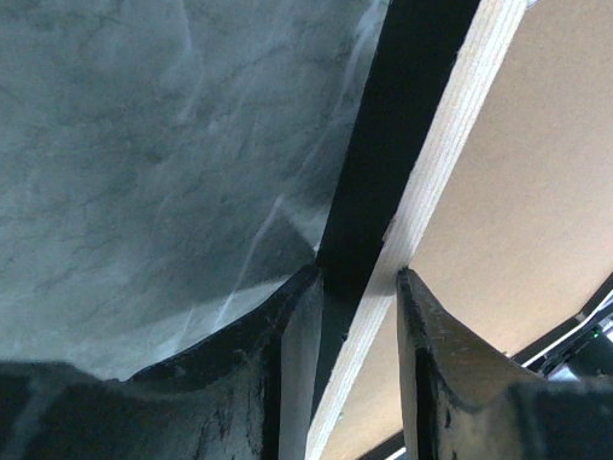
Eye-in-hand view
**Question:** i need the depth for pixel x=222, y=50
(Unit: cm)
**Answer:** Pixel x=222, y=50 sits about 9.0 centimeters away.

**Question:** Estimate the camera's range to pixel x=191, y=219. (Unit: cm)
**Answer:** 11.5 centimeters or so.

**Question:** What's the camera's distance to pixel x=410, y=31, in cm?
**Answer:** That's 10.2 centimeters.

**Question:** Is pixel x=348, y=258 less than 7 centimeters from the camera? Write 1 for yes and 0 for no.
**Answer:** 0

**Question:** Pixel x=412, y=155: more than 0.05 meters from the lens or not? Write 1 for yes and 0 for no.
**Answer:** 1

